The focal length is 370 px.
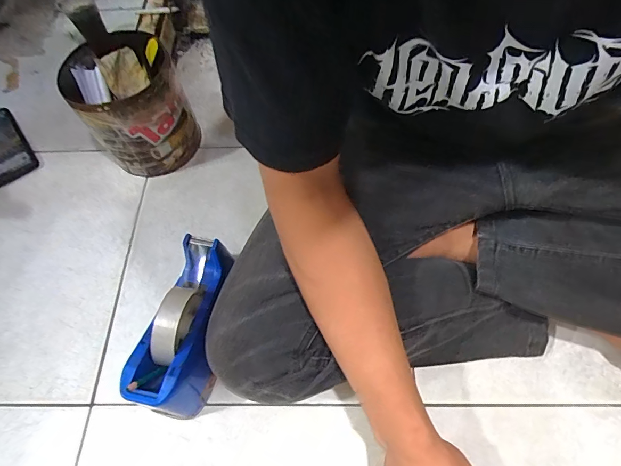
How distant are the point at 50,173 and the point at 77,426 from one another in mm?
399

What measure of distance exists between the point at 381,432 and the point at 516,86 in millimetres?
309

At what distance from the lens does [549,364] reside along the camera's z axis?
462 millimetres

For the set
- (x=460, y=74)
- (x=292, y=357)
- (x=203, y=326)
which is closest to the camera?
(x=460, y=74)

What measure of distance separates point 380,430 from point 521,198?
0.272 meters

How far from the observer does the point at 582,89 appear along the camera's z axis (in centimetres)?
27.1

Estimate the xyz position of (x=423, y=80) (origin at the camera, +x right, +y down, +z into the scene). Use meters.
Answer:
(0.092, -0.124, 0.305)

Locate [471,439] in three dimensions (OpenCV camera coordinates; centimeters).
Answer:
(18.5, 23.7, 43.1)

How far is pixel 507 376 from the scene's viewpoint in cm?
45.4

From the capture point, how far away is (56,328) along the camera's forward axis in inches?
19.43

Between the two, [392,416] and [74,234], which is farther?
[74,234]

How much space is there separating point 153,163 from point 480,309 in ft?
1.654

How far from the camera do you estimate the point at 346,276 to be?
32.9 centimetres

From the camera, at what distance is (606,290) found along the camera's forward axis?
14.72 inches

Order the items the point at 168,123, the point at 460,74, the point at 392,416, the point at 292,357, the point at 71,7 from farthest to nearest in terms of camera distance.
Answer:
the point at 71,7, the point at 168,123, the point at 292,357, the point at 392,416, the point at 460,74

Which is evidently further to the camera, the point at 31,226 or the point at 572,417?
the point at 31,226

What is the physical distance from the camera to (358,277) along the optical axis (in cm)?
33.3

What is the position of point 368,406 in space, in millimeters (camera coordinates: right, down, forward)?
(51, 153, 330)

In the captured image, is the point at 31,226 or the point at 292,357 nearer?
the point at 292,357

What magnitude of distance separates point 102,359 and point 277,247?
0.293 m

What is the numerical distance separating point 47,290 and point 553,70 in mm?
641

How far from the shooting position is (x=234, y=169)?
61.4 cm

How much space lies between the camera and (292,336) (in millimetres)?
364
